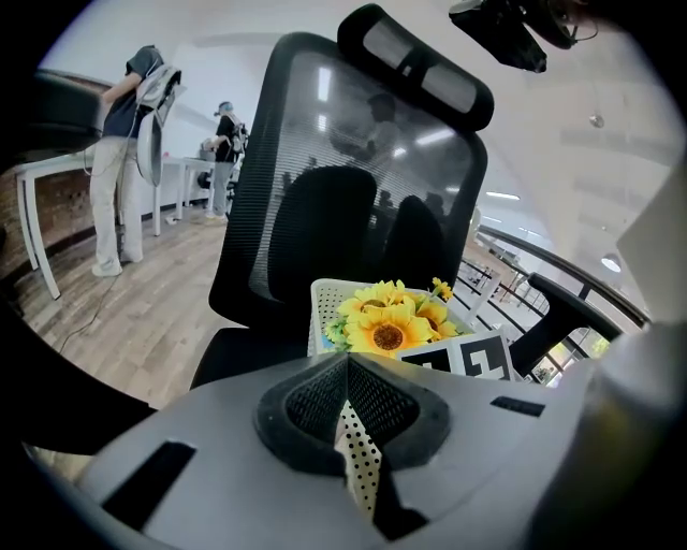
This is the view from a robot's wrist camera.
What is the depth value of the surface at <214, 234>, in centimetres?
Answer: 140.4 centimetres
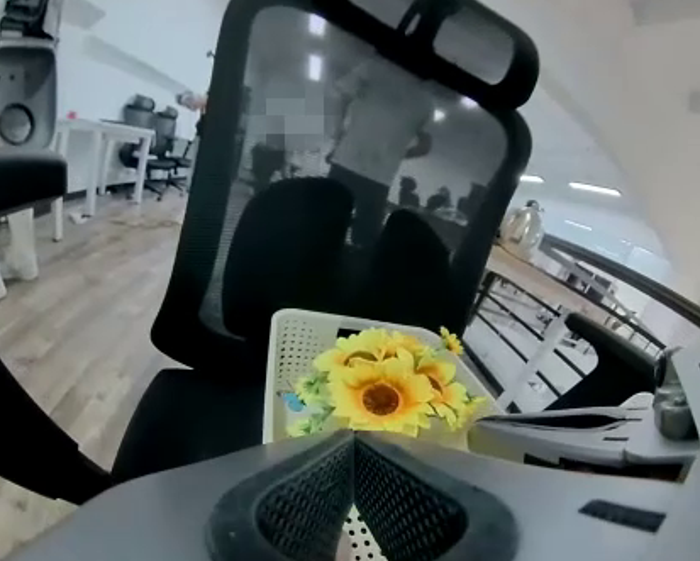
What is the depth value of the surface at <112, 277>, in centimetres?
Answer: 105.5 centimetres
